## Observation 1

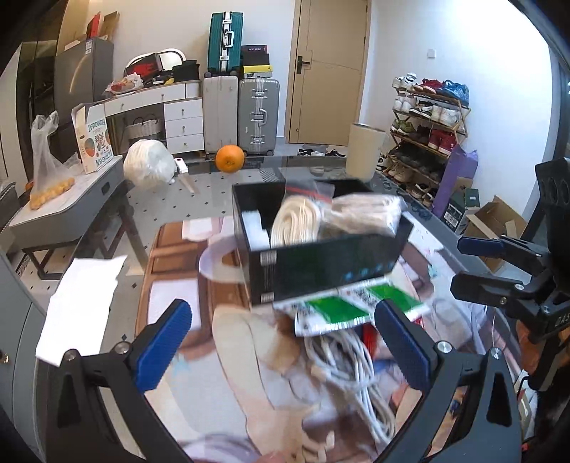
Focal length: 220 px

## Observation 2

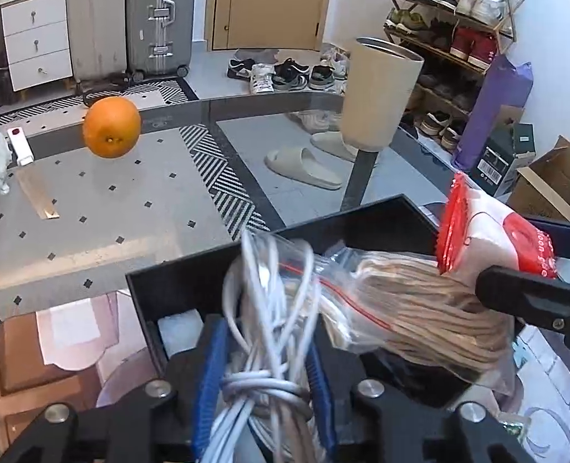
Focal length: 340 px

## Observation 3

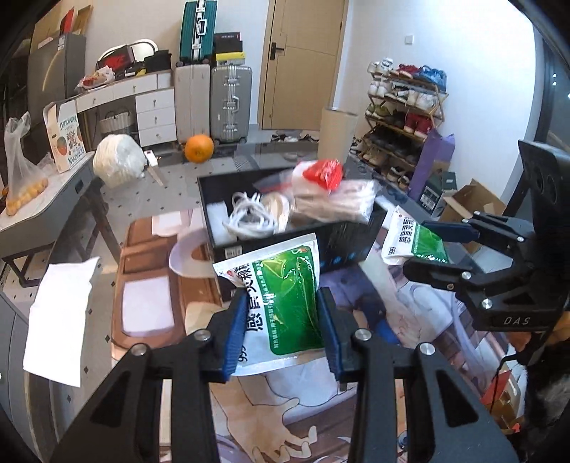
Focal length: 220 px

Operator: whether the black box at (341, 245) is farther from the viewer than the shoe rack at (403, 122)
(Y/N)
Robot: N.
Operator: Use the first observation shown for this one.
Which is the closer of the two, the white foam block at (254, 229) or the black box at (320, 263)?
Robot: The black box.
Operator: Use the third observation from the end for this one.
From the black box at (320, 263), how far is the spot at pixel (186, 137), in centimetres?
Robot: Roughly 192.8 centimetres.
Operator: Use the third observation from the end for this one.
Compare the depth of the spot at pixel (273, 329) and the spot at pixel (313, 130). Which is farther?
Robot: The spot at pixel (313, 130).
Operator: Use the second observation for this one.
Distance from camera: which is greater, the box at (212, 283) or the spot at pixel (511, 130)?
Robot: The spot at pixel (511, 130).
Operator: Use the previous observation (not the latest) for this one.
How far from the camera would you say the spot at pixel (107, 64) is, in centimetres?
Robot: Roughly 142.9 centimetres.
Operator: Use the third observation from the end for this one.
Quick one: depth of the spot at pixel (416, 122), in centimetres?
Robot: Roughly 146.3 centimetres.
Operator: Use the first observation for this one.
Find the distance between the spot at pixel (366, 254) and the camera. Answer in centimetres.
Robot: Roughly 20.8 centimetres.
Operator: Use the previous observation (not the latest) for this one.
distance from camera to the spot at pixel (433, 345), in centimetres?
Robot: Roughly 14.3 centimetres.
